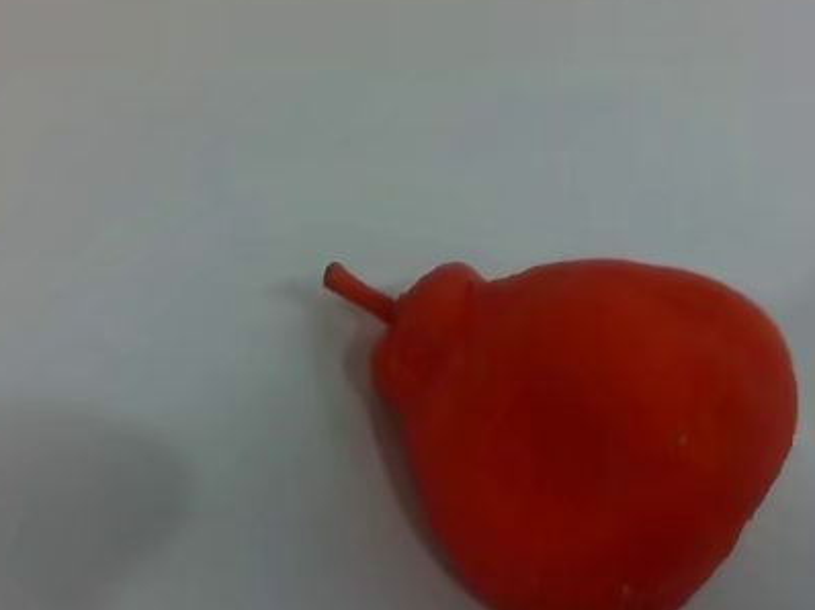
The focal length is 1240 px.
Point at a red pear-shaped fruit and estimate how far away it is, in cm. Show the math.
Position in the image: (596, 412)
Edge pixels: (409, 450), (792, 444)
Apparent size = sqrt((792 - 409)^2 + (450 - 444)^2) = 383 px
Actual size: about 7.7 cm
Distance from the camera = focal length * actual size / apparent size = 1240 * 7.7 / 383 = 24.9 cm
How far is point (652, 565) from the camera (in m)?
0.240
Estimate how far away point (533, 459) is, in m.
0.242
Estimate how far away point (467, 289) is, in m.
0.271
